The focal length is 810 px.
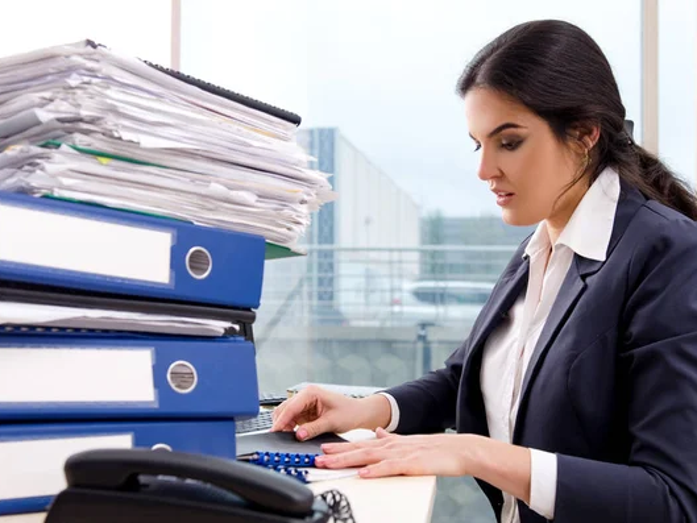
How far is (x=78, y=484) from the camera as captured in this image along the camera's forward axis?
1.61 feet

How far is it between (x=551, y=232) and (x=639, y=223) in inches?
10.3

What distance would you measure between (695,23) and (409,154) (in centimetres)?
108

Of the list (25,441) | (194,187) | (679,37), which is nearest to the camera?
(25,441)

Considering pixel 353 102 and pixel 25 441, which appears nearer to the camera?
pixel 25 441

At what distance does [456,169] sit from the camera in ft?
9.58

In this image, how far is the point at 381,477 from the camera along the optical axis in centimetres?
91

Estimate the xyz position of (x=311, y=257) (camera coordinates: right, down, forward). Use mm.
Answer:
(-138, -15, 3064)

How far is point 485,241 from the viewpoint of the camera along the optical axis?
9.58 feet

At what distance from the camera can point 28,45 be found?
1.60 m

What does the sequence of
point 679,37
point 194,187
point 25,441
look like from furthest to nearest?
point 679,37
point 194,187
point 25,441

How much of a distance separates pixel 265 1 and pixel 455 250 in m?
1.20

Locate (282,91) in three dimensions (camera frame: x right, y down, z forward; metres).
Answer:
(-0.25, -0.65, 3.10)

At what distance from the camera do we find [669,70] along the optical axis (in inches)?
113

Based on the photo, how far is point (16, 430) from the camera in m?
0.64

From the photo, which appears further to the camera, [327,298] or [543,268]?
[327,298]

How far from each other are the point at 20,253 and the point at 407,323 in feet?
7.99

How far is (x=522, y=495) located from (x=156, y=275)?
59cm

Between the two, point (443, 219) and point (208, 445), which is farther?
point (443, 219)

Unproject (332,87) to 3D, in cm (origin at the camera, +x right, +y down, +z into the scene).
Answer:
(-6, -65, 303)

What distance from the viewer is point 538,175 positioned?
4.48ft

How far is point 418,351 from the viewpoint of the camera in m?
3.00

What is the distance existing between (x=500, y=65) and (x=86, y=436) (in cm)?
95
